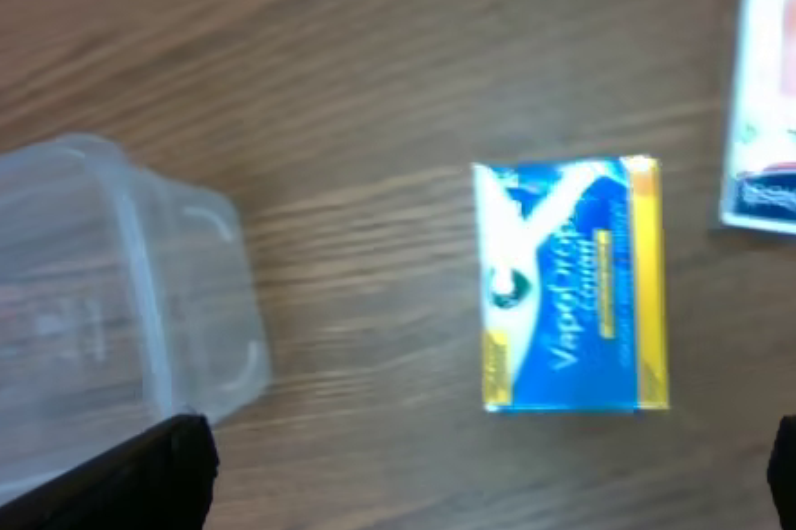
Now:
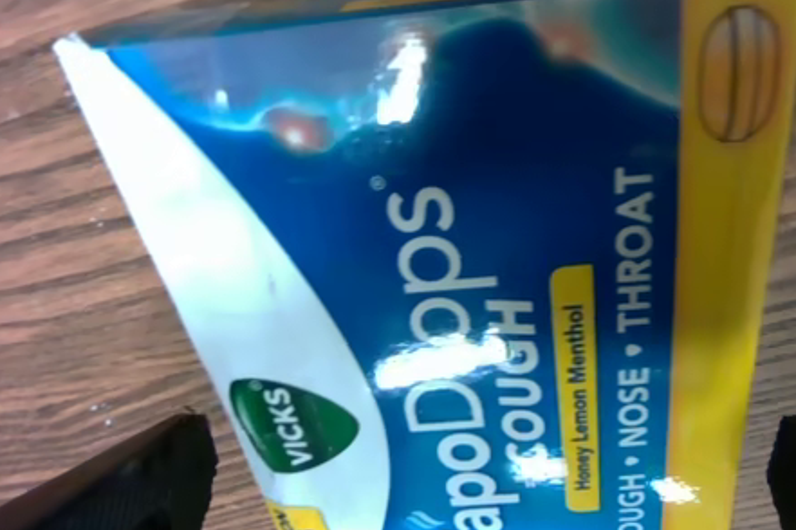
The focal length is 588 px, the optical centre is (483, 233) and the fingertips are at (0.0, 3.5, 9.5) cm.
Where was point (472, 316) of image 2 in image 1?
[574, 246]
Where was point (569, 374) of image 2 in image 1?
[603, 269]
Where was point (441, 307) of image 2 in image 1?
[565, 242]
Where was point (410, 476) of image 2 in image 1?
[545, 314]
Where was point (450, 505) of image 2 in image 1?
[559, 330]
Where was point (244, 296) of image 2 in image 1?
[507, 235]
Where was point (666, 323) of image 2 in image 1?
[632, 252]
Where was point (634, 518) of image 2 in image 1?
[626, 345]
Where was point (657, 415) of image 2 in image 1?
[633, 290]
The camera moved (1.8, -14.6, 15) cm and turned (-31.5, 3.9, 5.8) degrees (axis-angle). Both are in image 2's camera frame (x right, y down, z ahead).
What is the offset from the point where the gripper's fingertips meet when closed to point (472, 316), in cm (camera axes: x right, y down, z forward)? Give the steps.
Same point in image 1: (574, 246)
Lens distortion: small
Corrected for the turn = (574, 246) rotated by (31.5, -3.9, -5.8) degrees = (526, -117)
Disparity in y = -117 - 316 = -433 px
Pixels from centre = -117 - 233 = -350 px
Depth = (focal length * move down - pixels from centre * move ahead) / disparity = (588 * (-14.6) - (-350) * 15) / (-433) = (-8584.8 - (-5250)) / (-433) = -3334.8 / (-433) = 7.7 cm
Right of the camera = (x - centre x) * depth / focal length = (472 - 483) * 7.7 / 588 = -0.1 cm
Down from the camera = (y - centre y) * depth / focal length = (316 - 233) * 7.7 / 588 = 1.1 cm
From the fingertips = (right, down, depth) - fingertips = (-0.1, 1.1, 7.7) - (0.0, 3.5, 9.5) = (-0.1, -2.4, -1.8) cm
Would the fingertips close on that exact spot? no
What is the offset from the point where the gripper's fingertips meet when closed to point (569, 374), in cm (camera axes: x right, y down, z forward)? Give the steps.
Same point in image 1: (603, 269)
Lens distortion: small
Corrected for the turn = (603, 269) rotated by (31.5, -3.9, -5.8) degrees = (559, -90)
Disparity in y = -90 - 374 = -464 px
Pixels from centre = -90 - 233 = -323 px
Depth = (focal length * move down - pixels from centre * move ahead) / disparity = (588 * (-14.6) - (-323) * 15) / (-464) = (-8584.8 - (-4845)) / (-464) = -3739.8 / (-464) = 8.1 cm
Right of the camera = (x - centre x) * depth / focal length = (569 - 483) * 8.1 / 588 = 1.2 cm
Down from the camera = (y - centre y) * depth / focal length = (374 - 233) * 8.1 / 588 = 1.9 cm
From the fingertips = (right, down, depth) - fingertips = (1.2, 1.9, 8.1) - (0.0, 3.5, 9.5) = (1.2, -1.6, -1.4) cm
Would the fingertips close on that exact spot? no
